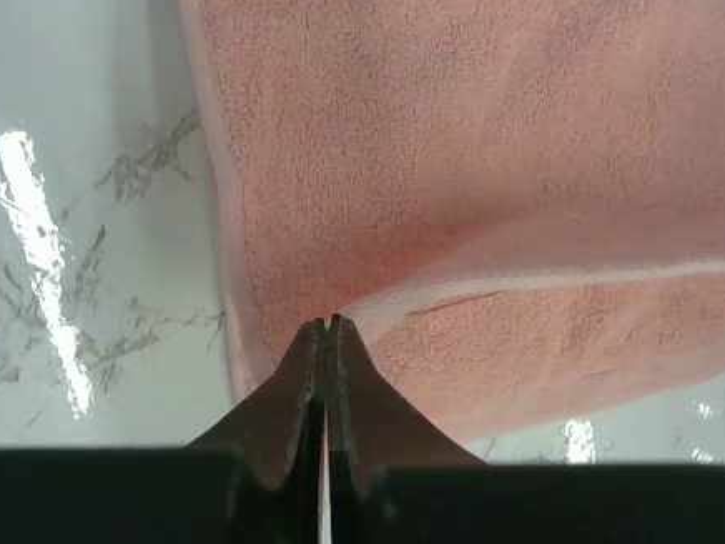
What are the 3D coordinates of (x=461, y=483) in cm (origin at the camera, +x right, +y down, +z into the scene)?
(0.5, 1.1, 3.4)

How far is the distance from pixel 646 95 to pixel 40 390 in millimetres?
228

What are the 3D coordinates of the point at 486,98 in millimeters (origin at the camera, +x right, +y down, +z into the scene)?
(41, -57, 215)

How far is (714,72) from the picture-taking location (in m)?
0.243

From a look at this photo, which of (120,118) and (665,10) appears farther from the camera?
(665,10)

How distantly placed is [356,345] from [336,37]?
4.33 inches

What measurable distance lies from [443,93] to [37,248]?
0.134m

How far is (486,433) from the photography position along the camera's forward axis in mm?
263

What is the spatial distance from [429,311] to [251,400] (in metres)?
0.140

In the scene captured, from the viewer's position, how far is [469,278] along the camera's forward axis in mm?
214

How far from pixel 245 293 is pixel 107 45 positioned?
8.4cm

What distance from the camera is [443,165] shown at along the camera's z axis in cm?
21.6

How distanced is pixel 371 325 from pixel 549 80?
0.333 ft

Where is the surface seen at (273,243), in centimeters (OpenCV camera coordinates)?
(-2.8, -0.9, 20.5)

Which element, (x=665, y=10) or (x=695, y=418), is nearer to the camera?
(x=665, y=10)

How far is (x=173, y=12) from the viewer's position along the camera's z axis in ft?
0.604

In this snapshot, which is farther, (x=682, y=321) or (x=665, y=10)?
(x=682, y=321)

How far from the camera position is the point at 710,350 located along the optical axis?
11.36 inches

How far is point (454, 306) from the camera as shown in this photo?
0.233 m

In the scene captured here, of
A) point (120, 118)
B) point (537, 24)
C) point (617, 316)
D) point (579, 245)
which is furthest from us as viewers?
point (617, 316)

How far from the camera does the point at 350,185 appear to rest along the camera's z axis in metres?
0.208

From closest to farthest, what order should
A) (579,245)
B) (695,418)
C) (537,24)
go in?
(537,24) → (579,245) → (695,418)

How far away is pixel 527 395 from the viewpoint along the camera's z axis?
0.262m
